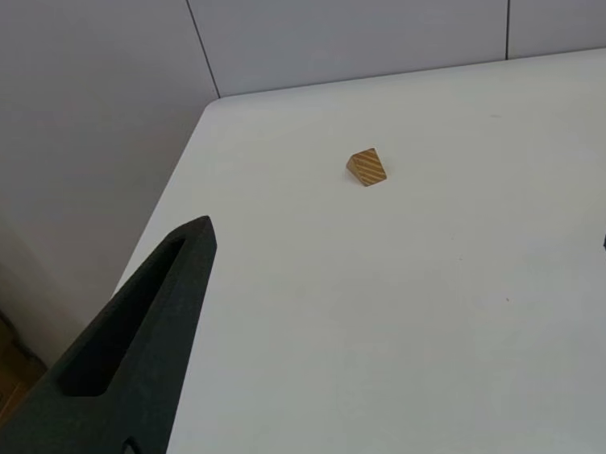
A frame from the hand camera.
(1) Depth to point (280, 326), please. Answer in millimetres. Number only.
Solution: 393
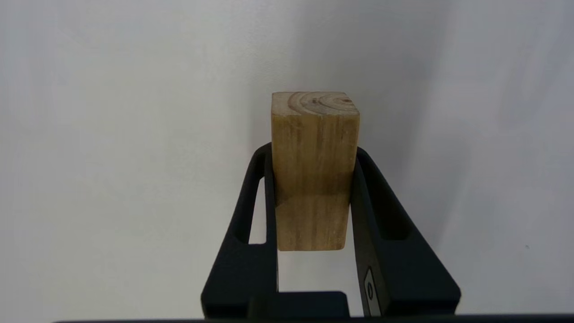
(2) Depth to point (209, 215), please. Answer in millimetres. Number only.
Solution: 165
